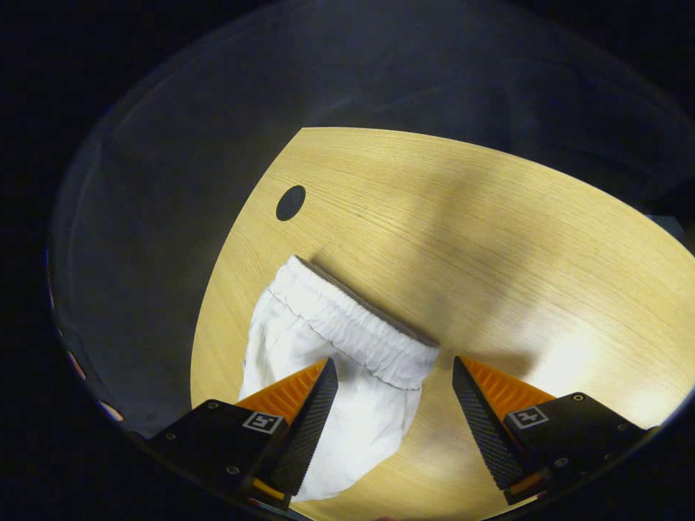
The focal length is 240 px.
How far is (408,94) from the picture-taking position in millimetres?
336

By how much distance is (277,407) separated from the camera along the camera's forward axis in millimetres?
85

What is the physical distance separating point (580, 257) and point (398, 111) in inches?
17.61

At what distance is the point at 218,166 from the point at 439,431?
1.533 feet

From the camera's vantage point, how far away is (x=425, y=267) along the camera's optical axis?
0.176m

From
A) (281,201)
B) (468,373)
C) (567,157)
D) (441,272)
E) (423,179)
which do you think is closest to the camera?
(468,373)

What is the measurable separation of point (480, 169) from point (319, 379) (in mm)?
229

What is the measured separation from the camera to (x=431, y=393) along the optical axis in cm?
14.1

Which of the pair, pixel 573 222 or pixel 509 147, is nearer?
pixel 573 222

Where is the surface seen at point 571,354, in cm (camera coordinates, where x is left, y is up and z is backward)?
(-15.3, -7.6, -9.1)

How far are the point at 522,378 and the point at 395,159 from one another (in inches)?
10.34

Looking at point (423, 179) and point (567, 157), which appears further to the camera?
point (567, 157)

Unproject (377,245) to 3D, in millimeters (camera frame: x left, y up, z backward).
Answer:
(-27, 15, -206)

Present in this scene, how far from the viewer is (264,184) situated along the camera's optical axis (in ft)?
1.200

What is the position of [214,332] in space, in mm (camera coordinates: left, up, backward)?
(238, -136, -339)

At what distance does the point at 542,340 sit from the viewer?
0.357 ft

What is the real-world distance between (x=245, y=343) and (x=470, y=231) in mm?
305

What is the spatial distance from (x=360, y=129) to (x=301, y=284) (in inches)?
10.23

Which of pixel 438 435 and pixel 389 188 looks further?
pixel 389 188

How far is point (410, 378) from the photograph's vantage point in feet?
0.459

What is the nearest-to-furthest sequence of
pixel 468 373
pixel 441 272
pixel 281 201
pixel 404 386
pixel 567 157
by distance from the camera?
pixel 468 373
pixel 404 386
pixel 441 272
pixel 281 201
pixel 567 157

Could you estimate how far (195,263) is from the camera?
14.02 inches

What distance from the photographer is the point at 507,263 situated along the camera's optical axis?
0.460ft
